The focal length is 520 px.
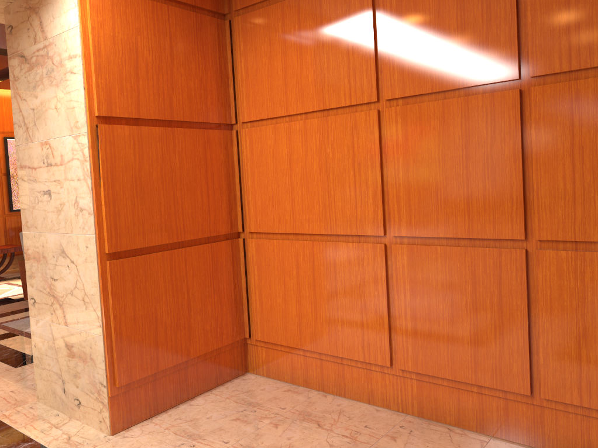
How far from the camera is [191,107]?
350cm

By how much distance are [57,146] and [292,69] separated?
5.12 feet

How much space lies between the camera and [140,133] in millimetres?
3193

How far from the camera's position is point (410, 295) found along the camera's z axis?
9.96ft

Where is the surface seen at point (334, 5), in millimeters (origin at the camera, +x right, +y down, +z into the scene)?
(218, -1346, 3143)

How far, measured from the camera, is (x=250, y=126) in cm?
371

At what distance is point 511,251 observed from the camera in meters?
2.65

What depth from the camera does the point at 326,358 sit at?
11.5 ft

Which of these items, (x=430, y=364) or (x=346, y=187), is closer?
(x=430, y=364)

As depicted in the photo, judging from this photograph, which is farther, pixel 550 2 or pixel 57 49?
pixel 57 49

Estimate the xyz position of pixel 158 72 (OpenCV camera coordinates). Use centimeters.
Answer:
(-90, -97, 329)

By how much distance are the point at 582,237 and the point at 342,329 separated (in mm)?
1531

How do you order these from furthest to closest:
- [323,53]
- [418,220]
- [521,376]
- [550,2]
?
[323,53] → [418,220] → [521,376] → [550,2]

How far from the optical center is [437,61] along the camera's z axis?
109 inches

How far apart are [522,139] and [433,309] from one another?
1.04m

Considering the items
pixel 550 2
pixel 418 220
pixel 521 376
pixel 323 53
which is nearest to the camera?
pixel 550 2

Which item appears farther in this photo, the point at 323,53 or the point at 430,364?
the point at 323,53

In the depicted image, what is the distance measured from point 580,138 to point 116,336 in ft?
8.86

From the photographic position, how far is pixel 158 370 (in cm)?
333

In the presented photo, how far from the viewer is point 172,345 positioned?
3.41 meters

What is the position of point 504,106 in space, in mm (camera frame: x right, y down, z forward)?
(1034, -591, 2592)

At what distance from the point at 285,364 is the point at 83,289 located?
148 centimetres

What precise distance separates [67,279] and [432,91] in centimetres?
248
